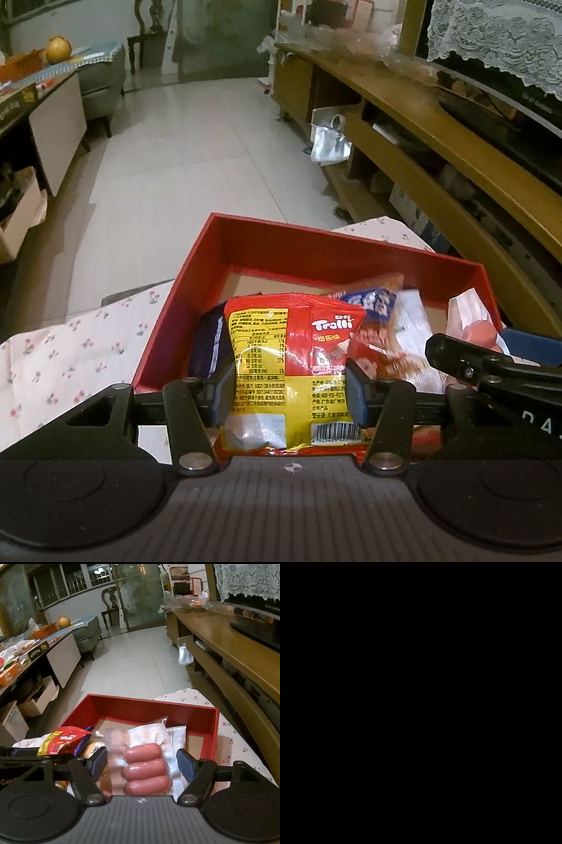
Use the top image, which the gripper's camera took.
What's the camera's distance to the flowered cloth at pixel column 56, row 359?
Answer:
25.5 cm
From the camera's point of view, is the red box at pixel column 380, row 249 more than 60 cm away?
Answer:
no
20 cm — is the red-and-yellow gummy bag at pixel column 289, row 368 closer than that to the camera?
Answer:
yes
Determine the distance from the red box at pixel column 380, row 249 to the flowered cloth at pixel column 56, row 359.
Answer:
33.9 cm
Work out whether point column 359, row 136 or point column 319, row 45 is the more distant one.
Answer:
point column 319, row 45
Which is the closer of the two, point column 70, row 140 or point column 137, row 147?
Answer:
point column 70, row 140
